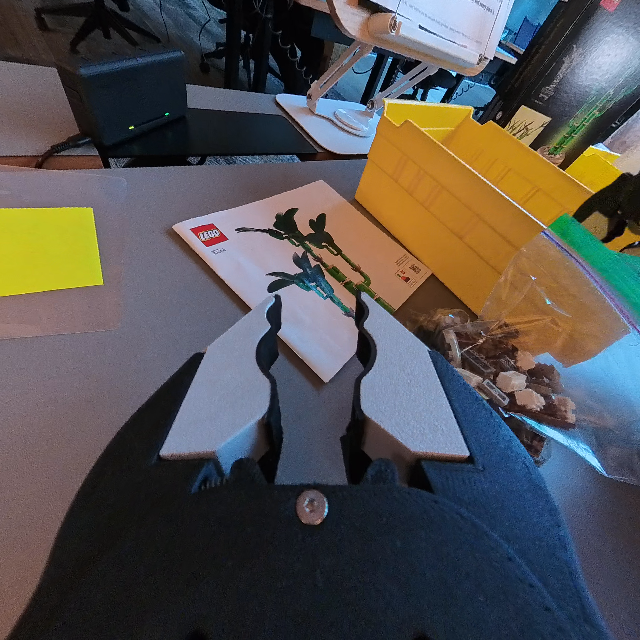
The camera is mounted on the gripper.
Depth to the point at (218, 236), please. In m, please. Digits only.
0.231
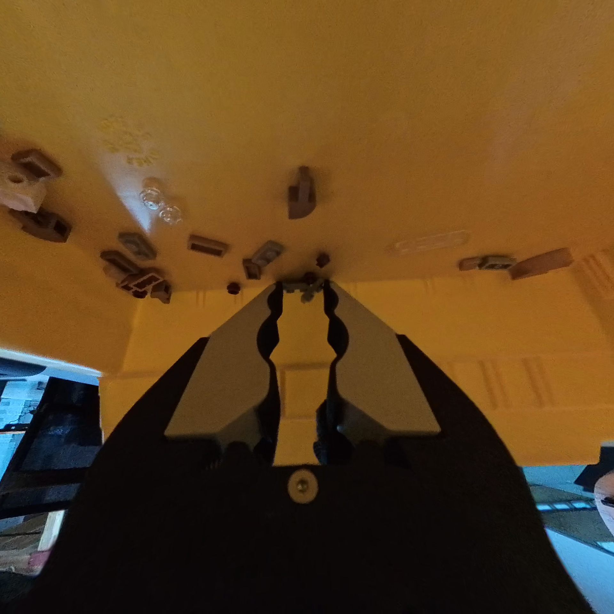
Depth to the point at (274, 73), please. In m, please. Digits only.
0.062
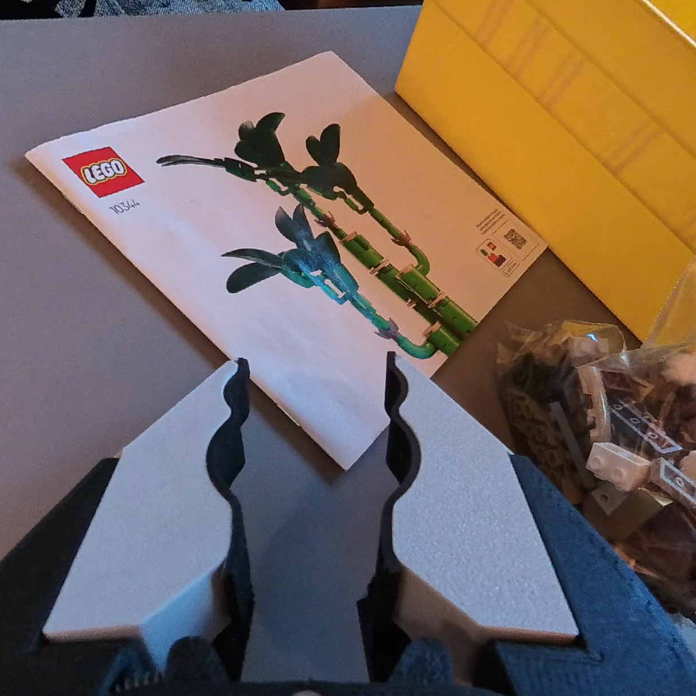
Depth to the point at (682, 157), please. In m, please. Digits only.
0.219
